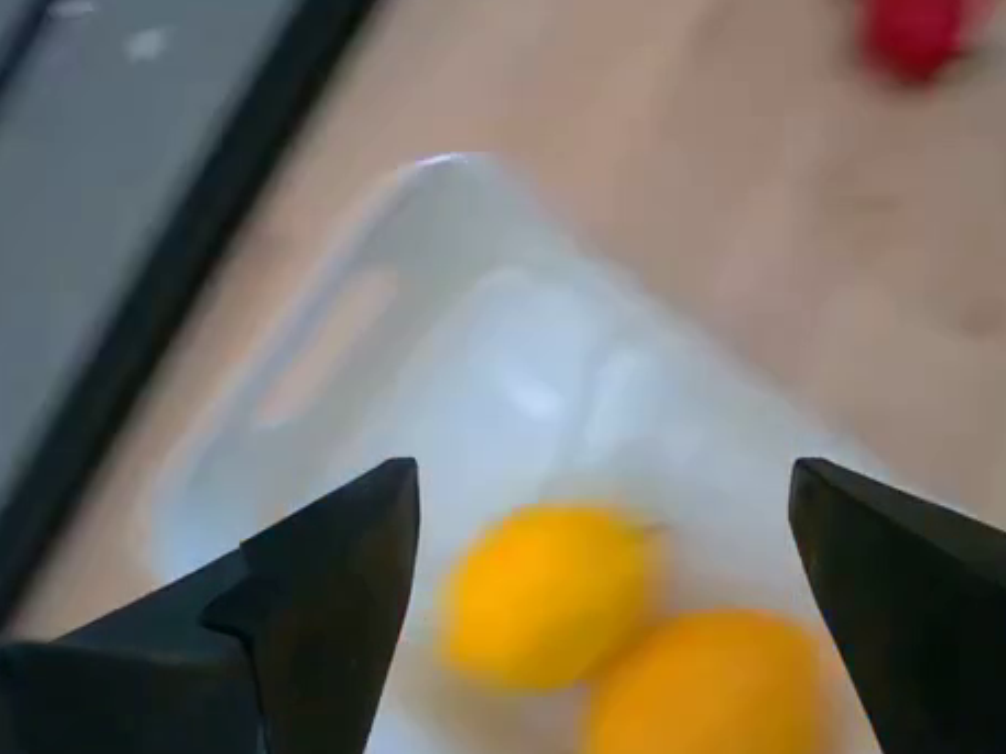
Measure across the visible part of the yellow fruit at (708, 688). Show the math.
Real span ~ 5.9 cm
Endpoints: (596, 688), (820, 688)
Span in the image = 820 - 596 = 224 px
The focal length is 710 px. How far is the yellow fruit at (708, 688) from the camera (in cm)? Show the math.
Distance from the camera = focal length * real span / span in the image = 710 * 5.9 / 224 = 18.7 cm
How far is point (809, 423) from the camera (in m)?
0.238
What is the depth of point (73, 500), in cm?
26.9
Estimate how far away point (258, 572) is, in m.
0.069
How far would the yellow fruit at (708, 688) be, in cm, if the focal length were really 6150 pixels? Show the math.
Distance from the camera = focal length * real span / span in the image = 6150 * 5.9 / 224 = 162.0 cm
